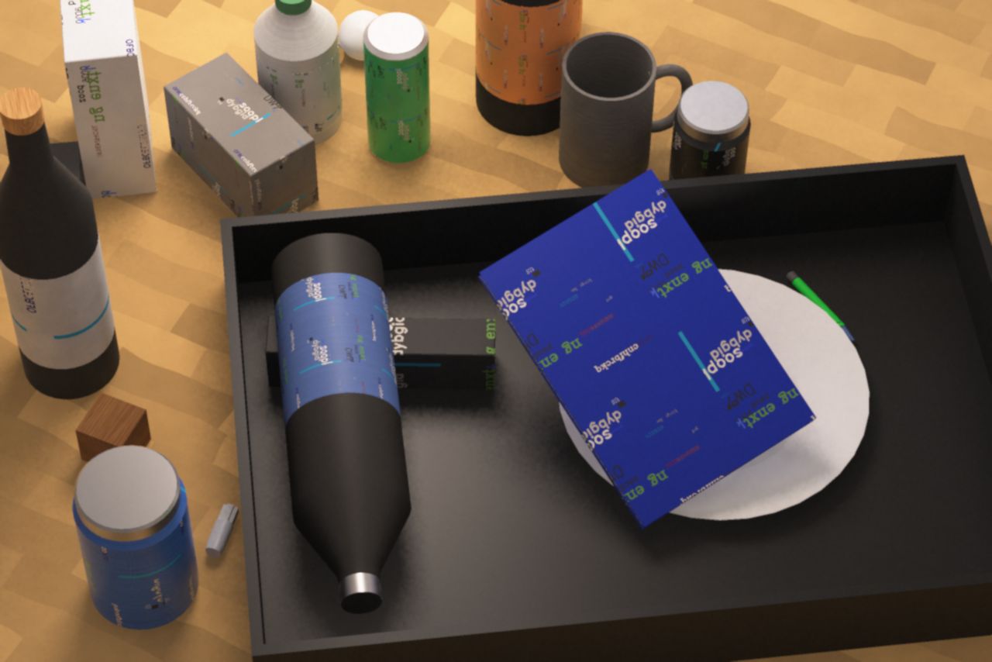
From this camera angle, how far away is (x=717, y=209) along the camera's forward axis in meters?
2.138

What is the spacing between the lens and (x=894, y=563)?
6.499 feet

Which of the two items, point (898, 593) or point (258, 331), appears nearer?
point (898, 593)

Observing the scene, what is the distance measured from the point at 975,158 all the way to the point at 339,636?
0.701 meters

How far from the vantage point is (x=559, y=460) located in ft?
6.682

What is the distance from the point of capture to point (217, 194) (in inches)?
86.56

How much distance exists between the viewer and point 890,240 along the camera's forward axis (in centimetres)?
217.2

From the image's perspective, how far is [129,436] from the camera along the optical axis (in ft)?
6.580

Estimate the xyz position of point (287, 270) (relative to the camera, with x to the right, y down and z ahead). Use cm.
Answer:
(-16.1, -4.7, 205.2)

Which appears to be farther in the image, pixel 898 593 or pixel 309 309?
pixel 309 309

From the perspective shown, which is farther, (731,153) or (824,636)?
(731,153)

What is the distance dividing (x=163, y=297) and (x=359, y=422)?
26.6 centimetres

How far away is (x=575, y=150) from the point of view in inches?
85.80

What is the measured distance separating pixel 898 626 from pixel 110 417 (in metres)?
0.612

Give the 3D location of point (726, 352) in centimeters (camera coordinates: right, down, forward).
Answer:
(17.5, 1.6, 200.5)

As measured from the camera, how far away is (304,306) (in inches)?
79.58

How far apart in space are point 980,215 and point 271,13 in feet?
1.947
